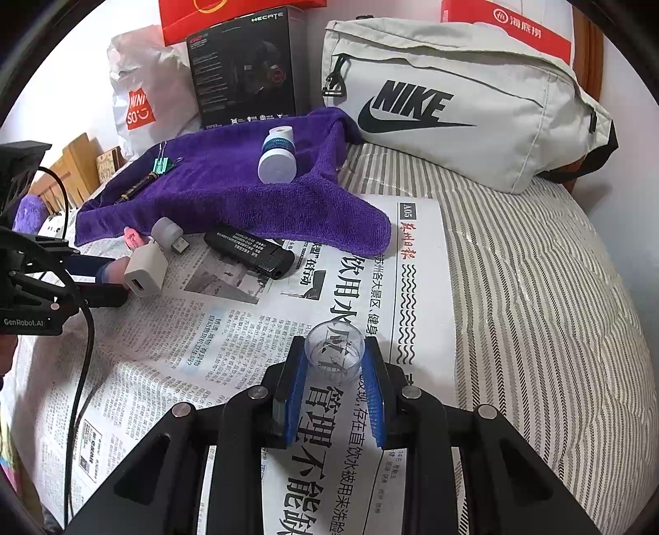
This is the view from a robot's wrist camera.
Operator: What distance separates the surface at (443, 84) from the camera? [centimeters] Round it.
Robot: It's 19 centimeters away.
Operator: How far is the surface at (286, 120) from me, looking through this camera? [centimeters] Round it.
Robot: Approximately 29 centimeters.
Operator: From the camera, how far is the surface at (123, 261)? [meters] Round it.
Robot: Estimated at 0.16 meters.
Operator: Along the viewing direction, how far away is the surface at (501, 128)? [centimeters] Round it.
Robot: The depth is 18 centimeters.
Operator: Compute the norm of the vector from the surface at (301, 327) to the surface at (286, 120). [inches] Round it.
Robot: Straight line: 12 inches.
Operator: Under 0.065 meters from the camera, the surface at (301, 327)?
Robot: No
